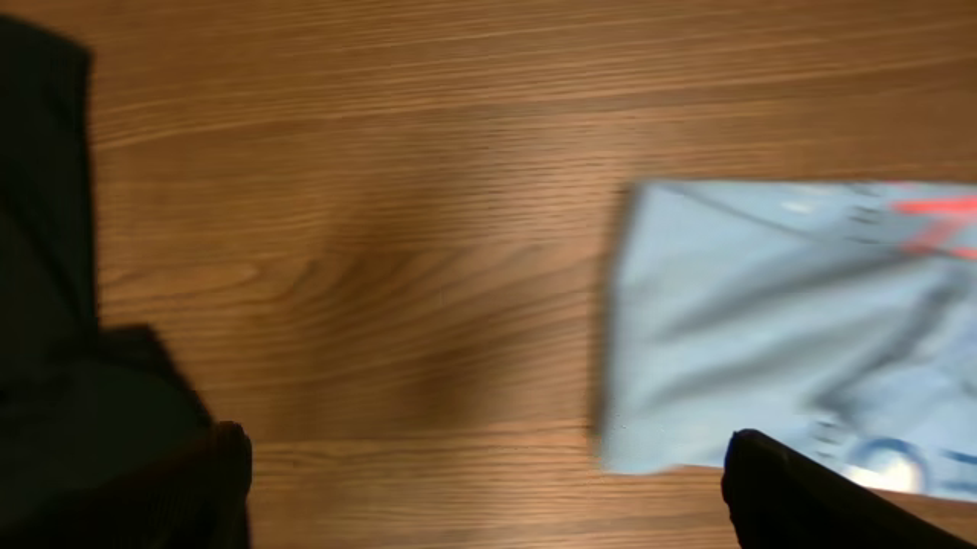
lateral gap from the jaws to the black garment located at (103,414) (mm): left: 251
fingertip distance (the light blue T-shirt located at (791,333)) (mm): 297
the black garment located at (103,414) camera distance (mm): 317
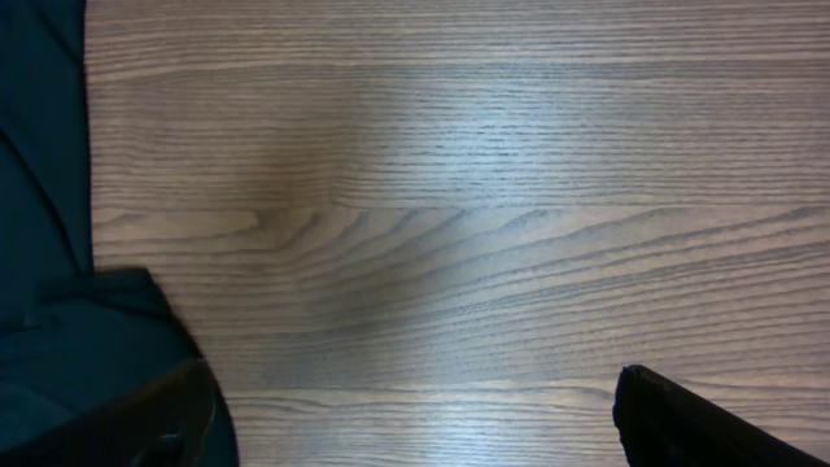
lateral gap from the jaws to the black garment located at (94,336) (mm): left: 205
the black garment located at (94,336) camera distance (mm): 265
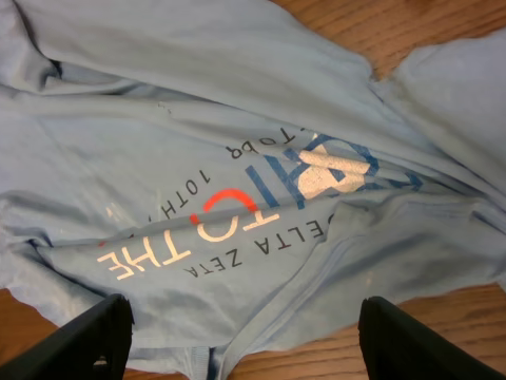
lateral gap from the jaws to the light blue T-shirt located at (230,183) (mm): left: 14
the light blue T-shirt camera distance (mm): 296
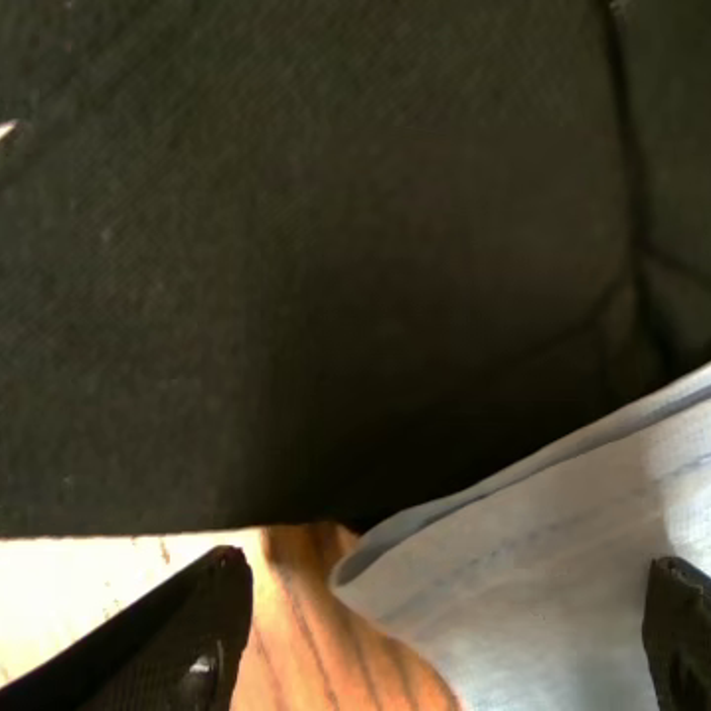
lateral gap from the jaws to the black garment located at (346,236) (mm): left: 11
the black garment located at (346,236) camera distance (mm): 73
